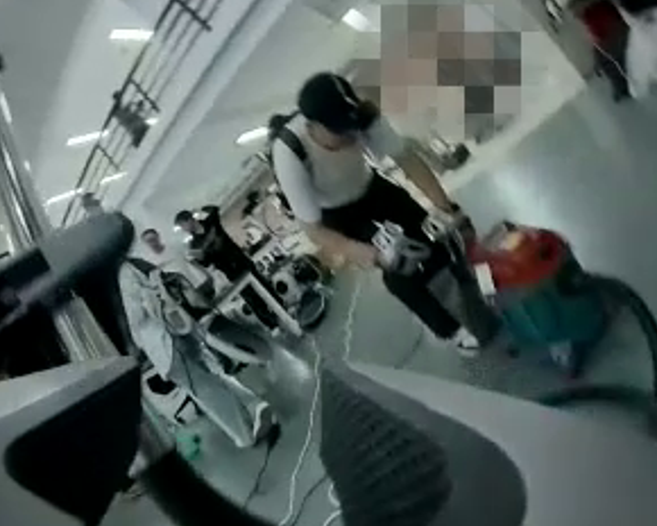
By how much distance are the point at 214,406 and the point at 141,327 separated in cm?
65.9

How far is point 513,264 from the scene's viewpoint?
1.052m

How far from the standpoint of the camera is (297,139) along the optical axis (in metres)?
1.242

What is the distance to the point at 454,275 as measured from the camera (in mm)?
1341

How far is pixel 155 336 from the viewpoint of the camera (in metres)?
1.846

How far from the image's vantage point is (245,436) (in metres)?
2.074

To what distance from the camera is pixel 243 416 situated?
6.705 feet

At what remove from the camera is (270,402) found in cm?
248.3

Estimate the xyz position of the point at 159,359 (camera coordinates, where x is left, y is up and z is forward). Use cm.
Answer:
(96.1, -60.9, 186.9)

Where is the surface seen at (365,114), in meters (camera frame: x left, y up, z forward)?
(-0.130, 0.444, 1.006)

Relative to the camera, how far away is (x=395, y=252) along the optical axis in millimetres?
1251

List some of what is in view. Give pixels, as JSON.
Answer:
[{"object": "red vacuum cleaner", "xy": [533, 273]}]
